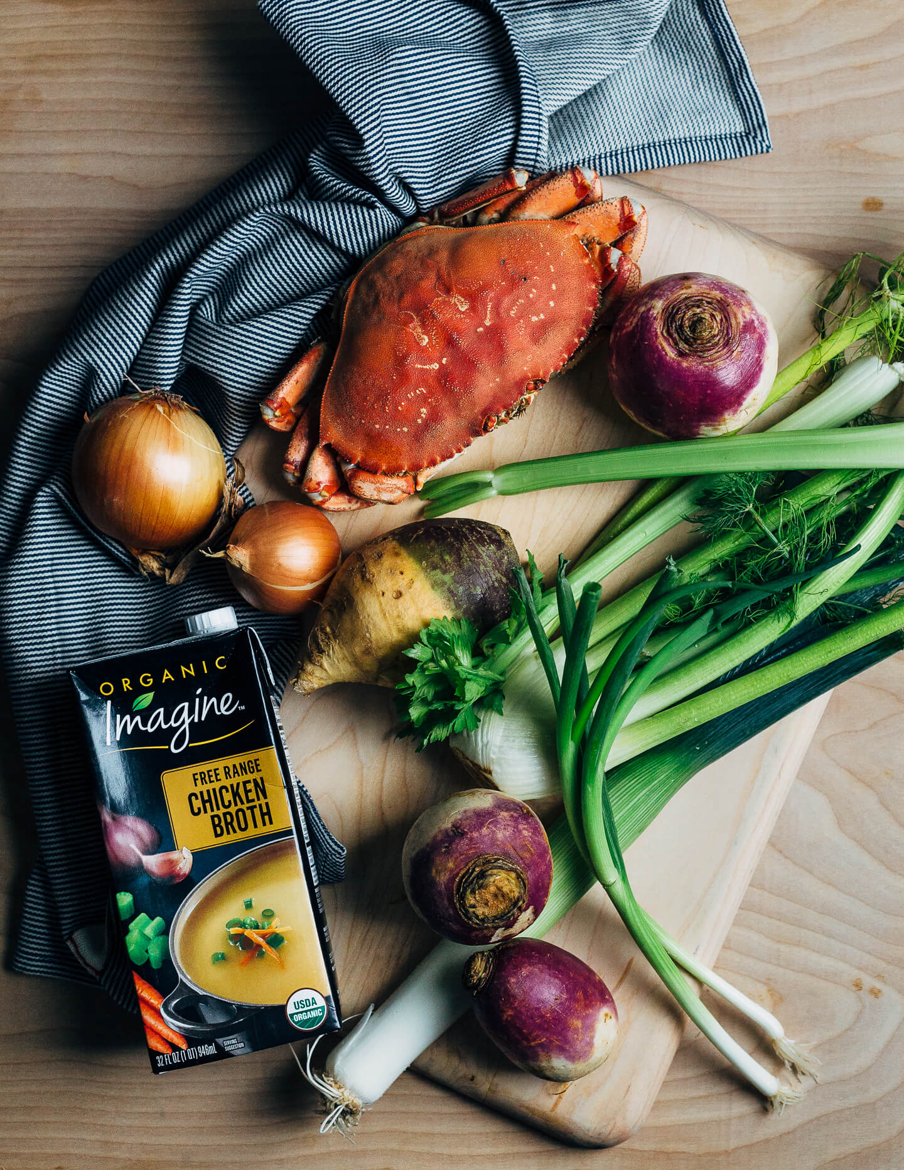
As the crow flies, the parsley sprig at (456, 671) to the purple top turnip at (691, 356) is 7.5 inches.
The camera is separated from the chicken broth carton by 18.5 inches.
The camera is separated from the green onion at (608, 834) by 19.3 inches.
distance from the crab shell at (454, 337) to the green onion at (608, 834) is roughly 10.2 inches
